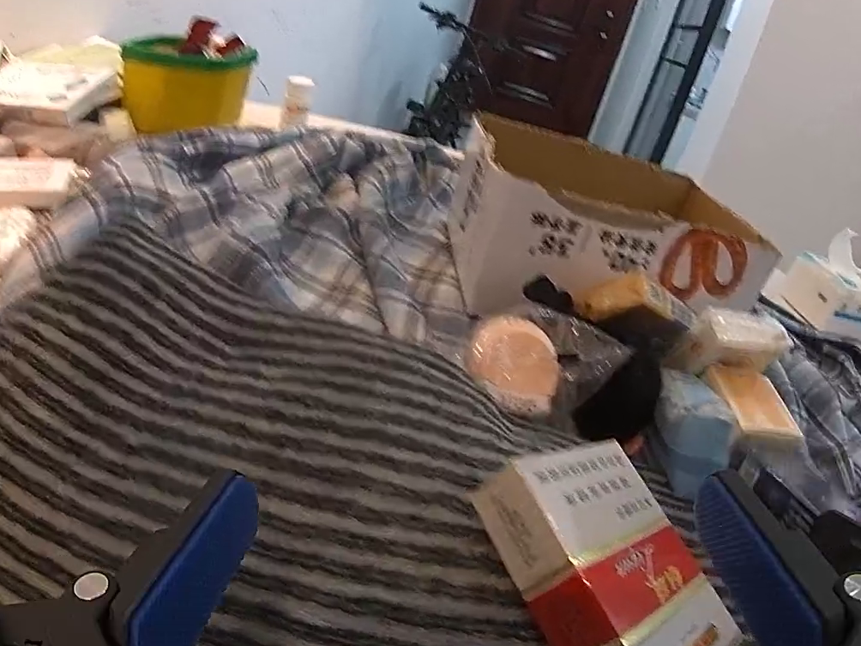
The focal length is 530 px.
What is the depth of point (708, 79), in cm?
213.9
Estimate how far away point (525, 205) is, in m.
0.288
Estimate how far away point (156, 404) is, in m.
0.153
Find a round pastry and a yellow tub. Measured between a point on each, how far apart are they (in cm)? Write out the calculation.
Round pastry: at (514, 358), depth ≈ 22.5 cm
Yellow tub: at (176, 91), depth ≈ 40.3 cm
Gap across the image ≈ 37.8 cm
Depth gap = 40.3 - 22.5 = 17.8 cm
Straight-line distance = √(gap across the image² + depth gap²) = √(37.8² + 17.8²) = 41.8 cm
